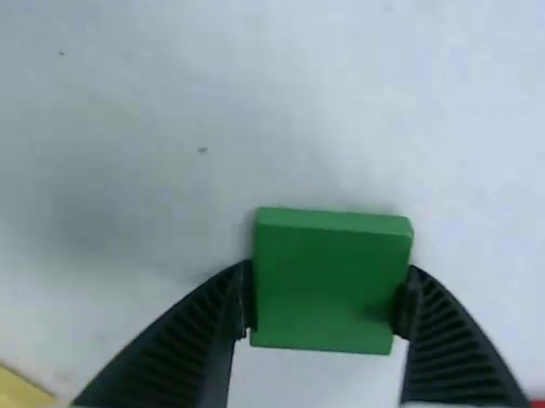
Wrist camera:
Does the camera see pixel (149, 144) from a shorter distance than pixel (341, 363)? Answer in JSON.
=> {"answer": true}
